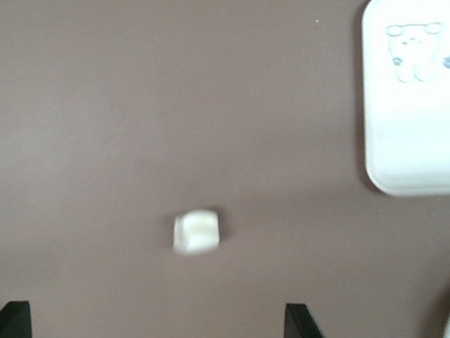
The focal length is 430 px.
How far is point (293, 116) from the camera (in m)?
0.483
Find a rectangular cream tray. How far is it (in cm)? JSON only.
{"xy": [448, 93], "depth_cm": 47.1}
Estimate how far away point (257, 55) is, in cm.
48.0
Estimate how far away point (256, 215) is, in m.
0.492
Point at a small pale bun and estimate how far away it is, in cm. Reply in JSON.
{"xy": [197, 231], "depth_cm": 48.0}
